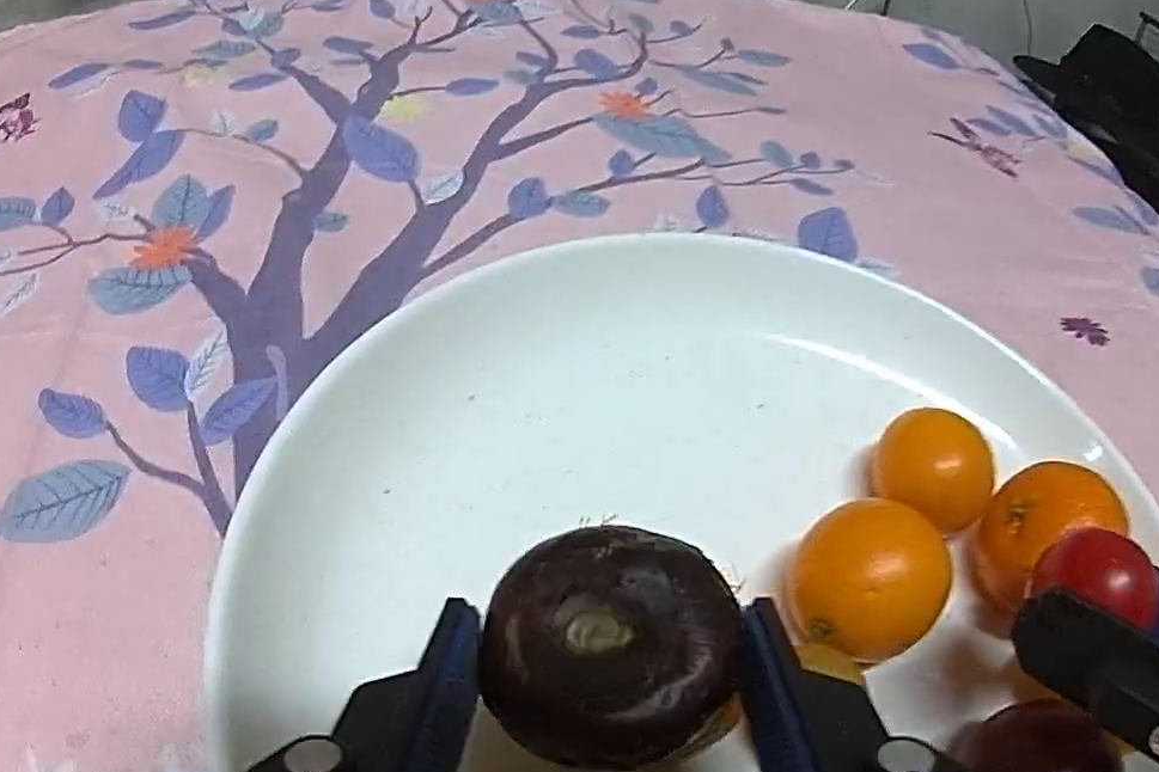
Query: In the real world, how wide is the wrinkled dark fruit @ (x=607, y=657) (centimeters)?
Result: Best guess: 3.9 cm.
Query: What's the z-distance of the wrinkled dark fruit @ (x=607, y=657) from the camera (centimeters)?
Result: About 10.7 cm.
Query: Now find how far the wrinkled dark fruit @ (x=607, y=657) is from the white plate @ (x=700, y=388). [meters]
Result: It's about 0.123 m.
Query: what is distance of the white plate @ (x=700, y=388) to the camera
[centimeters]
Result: Close to 21.7 cm.
